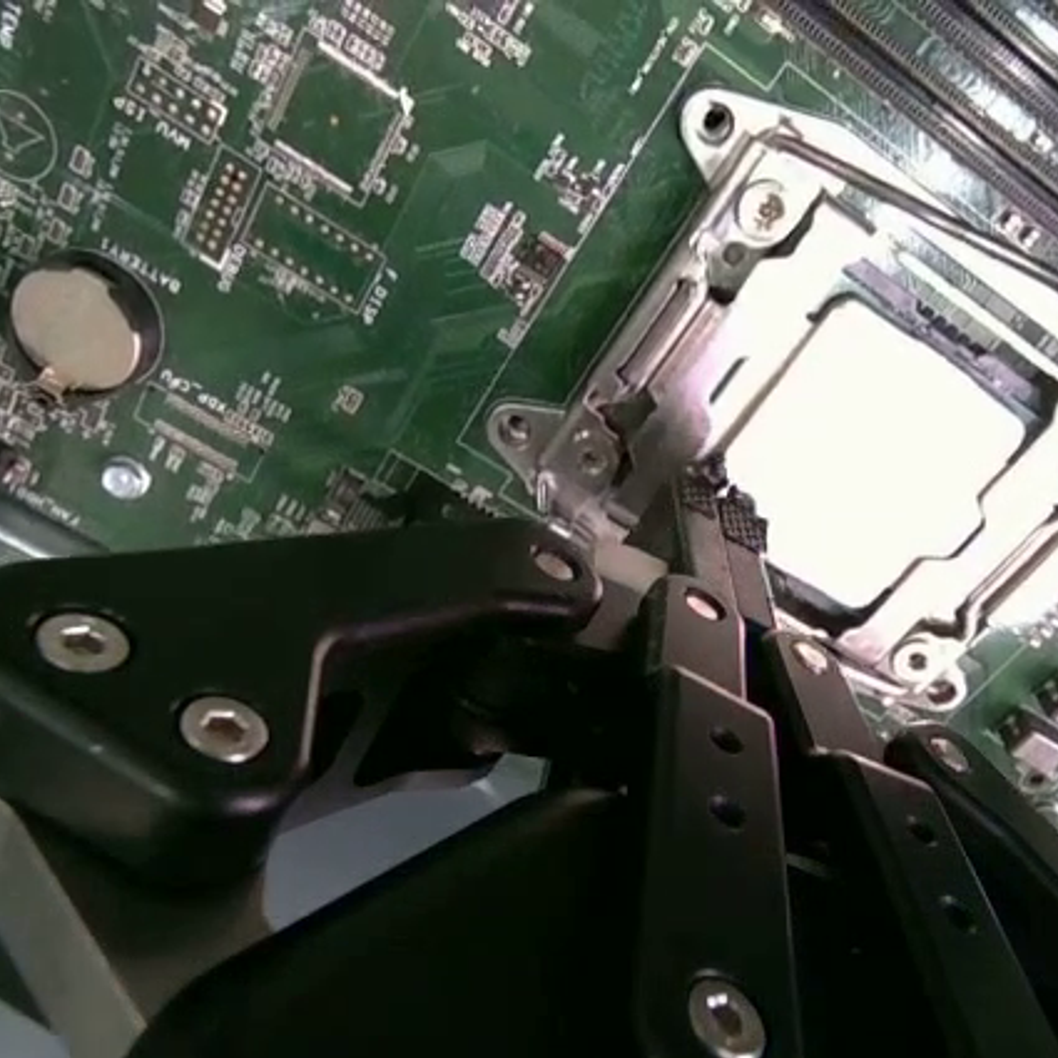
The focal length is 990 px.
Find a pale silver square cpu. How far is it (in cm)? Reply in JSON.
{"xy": [875, 431], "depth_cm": 15.4}
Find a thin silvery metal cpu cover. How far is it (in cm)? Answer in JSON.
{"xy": [827, 270], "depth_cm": 14.2}
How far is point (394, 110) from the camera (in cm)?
14.0
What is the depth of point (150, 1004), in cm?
6.2
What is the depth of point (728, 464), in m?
0.158
